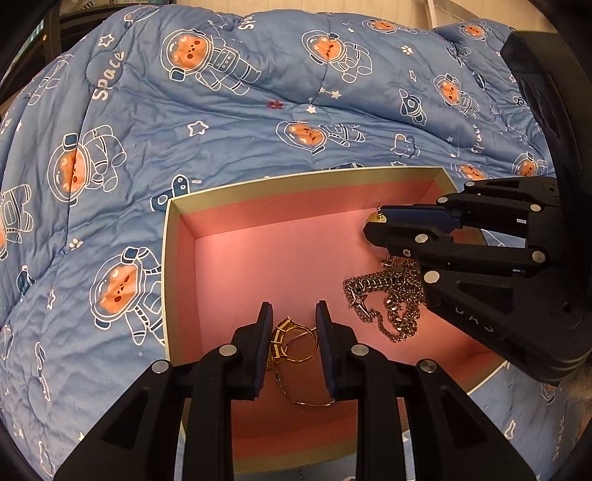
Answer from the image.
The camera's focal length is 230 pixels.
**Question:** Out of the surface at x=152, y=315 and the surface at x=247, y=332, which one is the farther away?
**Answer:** the surface at x=152, y=315

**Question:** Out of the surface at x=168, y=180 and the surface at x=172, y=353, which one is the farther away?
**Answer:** the surface at x=168, y=180

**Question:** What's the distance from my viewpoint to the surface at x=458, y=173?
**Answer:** 25.3 centimeters

